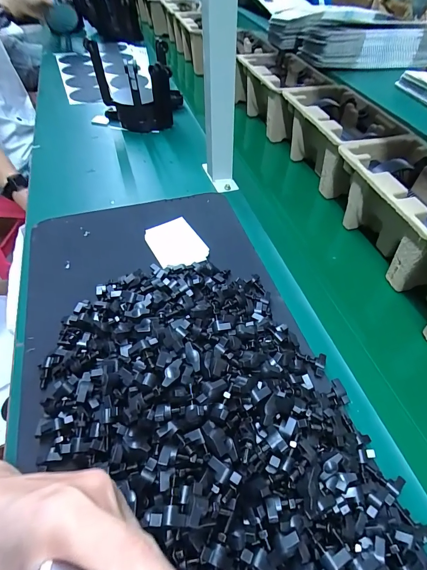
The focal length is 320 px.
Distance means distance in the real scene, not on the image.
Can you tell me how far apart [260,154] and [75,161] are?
0.402 meters

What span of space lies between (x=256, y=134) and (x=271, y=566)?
0.815 m

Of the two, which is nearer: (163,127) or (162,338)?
(162,338)

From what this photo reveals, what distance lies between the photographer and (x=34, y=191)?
57.4 cm

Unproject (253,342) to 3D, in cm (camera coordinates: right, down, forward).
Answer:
(4.1, 5.7, 30.8)

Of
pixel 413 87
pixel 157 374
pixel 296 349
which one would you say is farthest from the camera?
pixel 413 87

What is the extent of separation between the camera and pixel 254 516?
0.714ft

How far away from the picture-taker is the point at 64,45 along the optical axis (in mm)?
1278

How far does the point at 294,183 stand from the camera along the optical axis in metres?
0.673

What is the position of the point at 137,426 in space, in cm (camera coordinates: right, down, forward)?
(-6.1, 11.7, 26.5)

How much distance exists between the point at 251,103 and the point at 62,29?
0.916m

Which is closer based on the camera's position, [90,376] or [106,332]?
[90,376]

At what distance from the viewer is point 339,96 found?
625mm

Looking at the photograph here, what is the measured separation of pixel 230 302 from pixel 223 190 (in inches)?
11.28

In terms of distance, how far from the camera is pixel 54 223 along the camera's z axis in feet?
1.732

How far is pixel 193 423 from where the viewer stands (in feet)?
0.796

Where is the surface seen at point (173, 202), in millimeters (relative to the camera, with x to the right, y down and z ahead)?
(-64, -138, 554)

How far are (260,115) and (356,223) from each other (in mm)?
439

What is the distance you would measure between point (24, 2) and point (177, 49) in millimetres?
478

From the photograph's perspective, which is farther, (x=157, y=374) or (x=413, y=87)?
(x=413, y=87)

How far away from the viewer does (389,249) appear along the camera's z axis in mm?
450

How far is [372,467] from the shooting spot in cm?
26.6

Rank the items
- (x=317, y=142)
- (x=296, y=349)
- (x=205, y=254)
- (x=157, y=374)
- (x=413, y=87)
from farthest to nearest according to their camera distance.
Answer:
(x=413, y=87)
(x=317, y=142)
(x=205, y=254)
(x=296, y=349)
(x=157, y=374)
